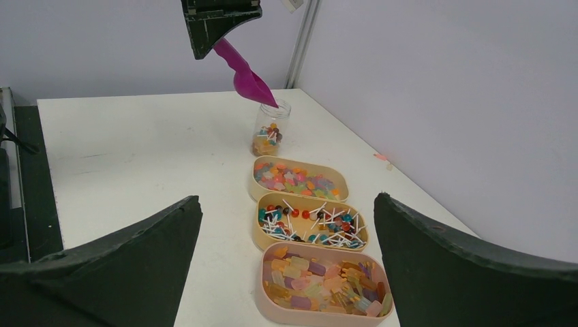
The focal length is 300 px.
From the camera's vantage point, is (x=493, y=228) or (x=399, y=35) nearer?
(x=493, y=228)

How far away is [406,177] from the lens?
746 mm

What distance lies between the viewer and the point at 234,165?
600mm

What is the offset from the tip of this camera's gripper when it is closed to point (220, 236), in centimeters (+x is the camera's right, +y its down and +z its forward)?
(-10.6, 9.1, 30.8)

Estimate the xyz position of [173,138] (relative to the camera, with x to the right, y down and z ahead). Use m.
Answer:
(-0.242, -0.058, 0.614)

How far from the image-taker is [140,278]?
8.7 centimetres

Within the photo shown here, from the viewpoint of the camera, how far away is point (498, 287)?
2.43 inches

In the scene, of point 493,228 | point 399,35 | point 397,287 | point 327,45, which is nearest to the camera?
point 397,287

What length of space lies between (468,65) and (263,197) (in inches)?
19.37

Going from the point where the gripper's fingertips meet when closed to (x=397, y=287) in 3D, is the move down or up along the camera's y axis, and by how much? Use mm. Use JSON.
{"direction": "down", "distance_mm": 31}

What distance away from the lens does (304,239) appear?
487 millimetres

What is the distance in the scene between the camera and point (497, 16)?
1.770ft

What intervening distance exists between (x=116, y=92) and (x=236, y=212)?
0.482 metres

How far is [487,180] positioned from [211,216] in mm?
552

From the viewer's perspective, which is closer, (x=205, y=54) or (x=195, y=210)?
(x=195, y=210)

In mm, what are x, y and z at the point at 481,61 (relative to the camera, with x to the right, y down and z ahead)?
(378, -206, 573)

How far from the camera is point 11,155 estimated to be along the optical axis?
1.551 ft

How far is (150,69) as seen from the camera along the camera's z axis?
74.3 cm

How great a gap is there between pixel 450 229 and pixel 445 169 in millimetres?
646

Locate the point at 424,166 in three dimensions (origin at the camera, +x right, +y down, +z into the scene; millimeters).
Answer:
(327, 1, 707)

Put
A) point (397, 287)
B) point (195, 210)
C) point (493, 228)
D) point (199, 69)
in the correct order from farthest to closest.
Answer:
point (199, 69) → point (493, 228) → point (195, 210) → point (397, 287)

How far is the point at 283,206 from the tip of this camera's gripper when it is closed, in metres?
0.378

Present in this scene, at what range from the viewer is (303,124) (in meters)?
0.820

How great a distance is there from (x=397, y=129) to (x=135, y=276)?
748mm

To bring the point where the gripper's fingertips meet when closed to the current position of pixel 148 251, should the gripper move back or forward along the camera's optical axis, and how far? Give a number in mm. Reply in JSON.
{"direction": "back", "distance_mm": 57}

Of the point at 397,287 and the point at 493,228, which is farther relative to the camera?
the point at 493,228

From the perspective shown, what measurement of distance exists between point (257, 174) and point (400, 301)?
17.61 inches
